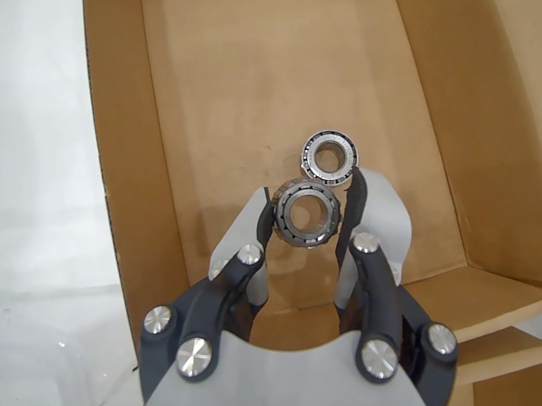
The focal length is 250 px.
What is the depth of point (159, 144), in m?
0.17
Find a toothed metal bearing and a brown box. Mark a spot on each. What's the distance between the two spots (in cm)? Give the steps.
Toothed metal bearing: pixel (298, 188), depth ≈ 12.0 cm
Brown box: pixel (474, 60), depth ≈ 13.6 cm
Difference across the image ≈ 12.7 cm
Depth difference = 13.6 - 12.0 = 1.6 cm
Total distance = √(difference across the image² + depth difference²) = √(12.7² + 1.6²) = 12.8 cm
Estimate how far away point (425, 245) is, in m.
0.17
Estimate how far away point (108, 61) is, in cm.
13.2
